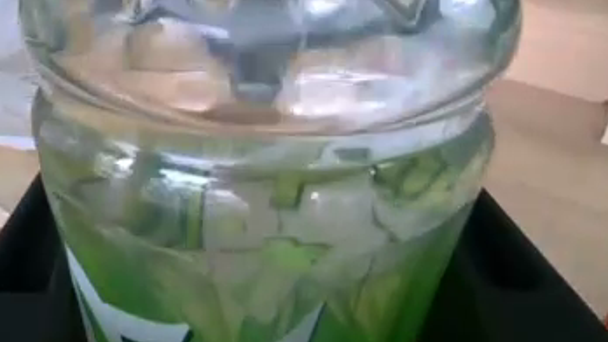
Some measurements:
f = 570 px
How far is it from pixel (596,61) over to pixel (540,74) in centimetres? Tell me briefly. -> It's about 5.1cm.
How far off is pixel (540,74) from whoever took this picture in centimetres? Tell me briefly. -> Maybe 66.4cm.
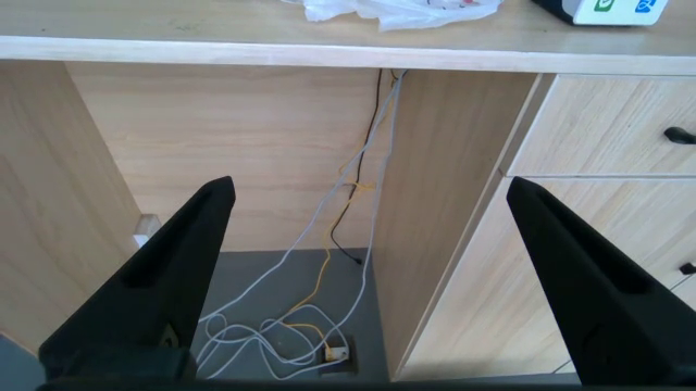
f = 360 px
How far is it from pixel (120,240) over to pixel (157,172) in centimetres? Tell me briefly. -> It's about 21.1cm.
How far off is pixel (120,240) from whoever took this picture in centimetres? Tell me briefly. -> Maybe 99.3cm.
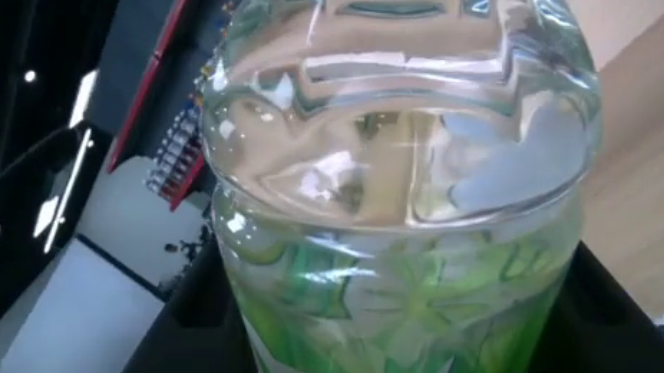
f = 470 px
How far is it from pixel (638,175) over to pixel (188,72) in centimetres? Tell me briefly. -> It's about 187.6cm.
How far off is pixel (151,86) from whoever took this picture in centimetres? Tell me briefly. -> Maybe 192.6cm.
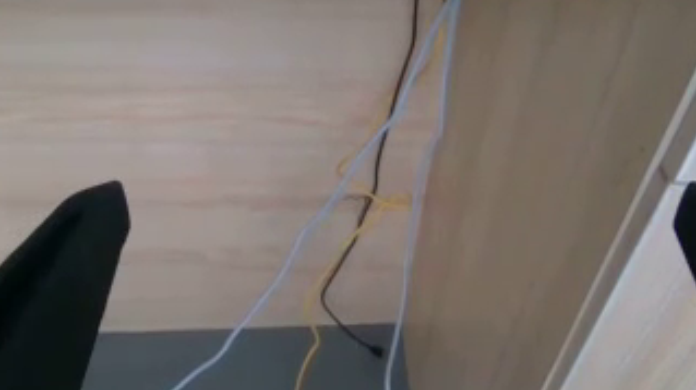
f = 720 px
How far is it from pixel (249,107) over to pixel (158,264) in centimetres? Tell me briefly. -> It's about 35.3cm.
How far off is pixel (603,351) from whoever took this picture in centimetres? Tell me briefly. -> Maybe 53.6cm.
